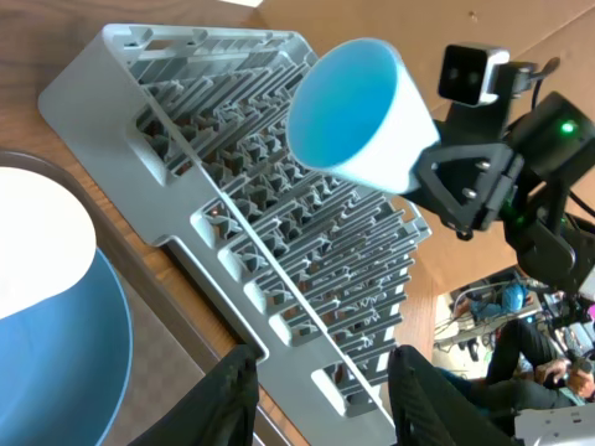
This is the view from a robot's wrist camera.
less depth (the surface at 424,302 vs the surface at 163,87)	the surface at 163,87
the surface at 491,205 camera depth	10.8 inches
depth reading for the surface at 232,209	13.8 inches
